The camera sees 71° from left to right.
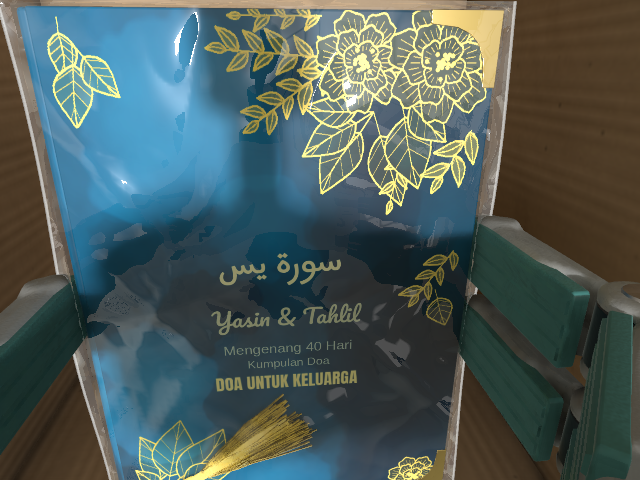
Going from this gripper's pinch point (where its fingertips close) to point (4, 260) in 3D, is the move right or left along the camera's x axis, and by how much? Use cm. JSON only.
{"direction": "left", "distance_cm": 15.1}

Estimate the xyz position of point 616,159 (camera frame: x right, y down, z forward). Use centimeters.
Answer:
(11.5, -3.1, 17.3)

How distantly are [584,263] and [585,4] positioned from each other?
0.11 meters

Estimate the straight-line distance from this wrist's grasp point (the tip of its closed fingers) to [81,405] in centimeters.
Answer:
22.3

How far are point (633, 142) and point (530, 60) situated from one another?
84 mm

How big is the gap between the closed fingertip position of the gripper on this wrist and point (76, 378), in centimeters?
24.6

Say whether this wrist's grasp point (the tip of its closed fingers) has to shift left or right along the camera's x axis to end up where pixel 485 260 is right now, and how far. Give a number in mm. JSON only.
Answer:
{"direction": "right", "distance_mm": 56}

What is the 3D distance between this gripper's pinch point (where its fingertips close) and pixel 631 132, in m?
0.14

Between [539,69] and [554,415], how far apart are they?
0.597 feet

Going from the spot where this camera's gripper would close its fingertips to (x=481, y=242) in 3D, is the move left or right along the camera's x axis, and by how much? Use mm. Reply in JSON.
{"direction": "right", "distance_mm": 55}

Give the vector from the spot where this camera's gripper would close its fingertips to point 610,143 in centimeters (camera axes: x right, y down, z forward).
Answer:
(12.6, -5.6, 4.7)

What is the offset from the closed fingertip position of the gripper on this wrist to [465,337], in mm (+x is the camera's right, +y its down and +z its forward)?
(55, 12, 5)

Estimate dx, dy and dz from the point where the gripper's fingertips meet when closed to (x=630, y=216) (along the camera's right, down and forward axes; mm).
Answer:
(128, -26, 39)

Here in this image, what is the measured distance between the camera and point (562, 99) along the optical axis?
20.3 cm

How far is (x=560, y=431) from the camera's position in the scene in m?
0.10

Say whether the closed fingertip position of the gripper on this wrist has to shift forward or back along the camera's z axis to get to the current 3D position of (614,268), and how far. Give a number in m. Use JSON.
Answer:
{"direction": "forward", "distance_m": 0.048}

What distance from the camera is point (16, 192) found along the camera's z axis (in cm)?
24.2

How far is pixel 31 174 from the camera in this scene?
0.846ft

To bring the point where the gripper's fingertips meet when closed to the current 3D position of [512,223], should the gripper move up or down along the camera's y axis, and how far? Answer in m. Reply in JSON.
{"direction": "up", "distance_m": 0.022}

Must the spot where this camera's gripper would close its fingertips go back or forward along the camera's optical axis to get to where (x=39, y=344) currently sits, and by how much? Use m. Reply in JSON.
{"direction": "back", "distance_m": 0.026}
